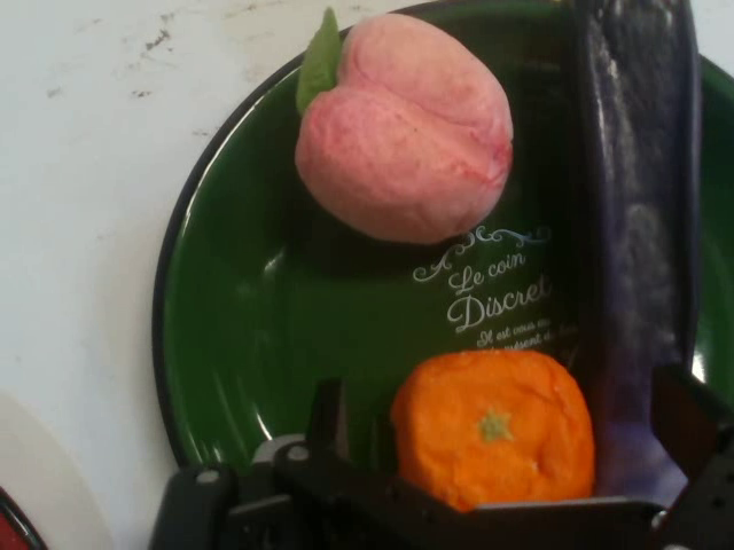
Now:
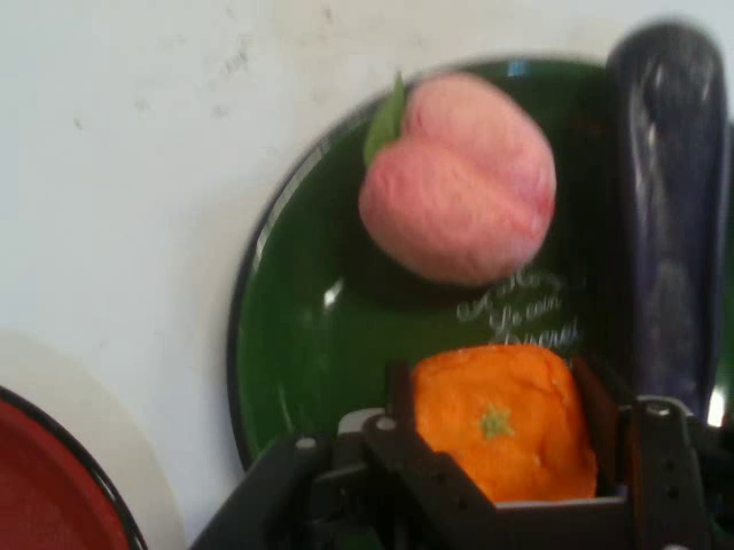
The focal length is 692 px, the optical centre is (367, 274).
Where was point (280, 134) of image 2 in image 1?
[209, 92]
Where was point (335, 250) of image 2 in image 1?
[276, 216]
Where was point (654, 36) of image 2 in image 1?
out of view
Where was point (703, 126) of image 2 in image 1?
[670, 52]
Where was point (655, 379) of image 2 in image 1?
[629, 333]
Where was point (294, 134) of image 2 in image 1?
[225, 91]
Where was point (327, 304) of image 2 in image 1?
[269, 275]
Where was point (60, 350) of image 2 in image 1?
out of view
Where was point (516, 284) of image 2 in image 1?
[476, 241]
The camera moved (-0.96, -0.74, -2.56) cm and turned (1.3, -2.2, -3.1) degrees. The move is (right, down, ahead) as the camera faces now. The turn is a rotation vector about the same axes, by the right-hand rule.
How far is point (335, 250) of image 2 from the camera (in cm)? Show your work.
Same point in image 1: (276, 216)
Lens distortion: small
Without the rotation = (276, 216) rotated by (-1.3, 2.2, 3.1) degrees = (306, 228)
Disparity in x = 306 - 335 = -29 px
Pixels from centre = 306 - 367 = -61 px
Depth = (focal length * move right - pixels from centre * move ahead) / disparity = (692 * (-0.96) - (-61) * (-2.56)) / (-29) = (-664.32 - 156.16) / (-29) = -820.48 / (-29) = 28.3 cm
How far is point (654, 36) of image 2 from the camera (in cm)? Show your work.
Same point in image 1: out of view, so can't triangulate
Estimated depth: about 24.2 cm
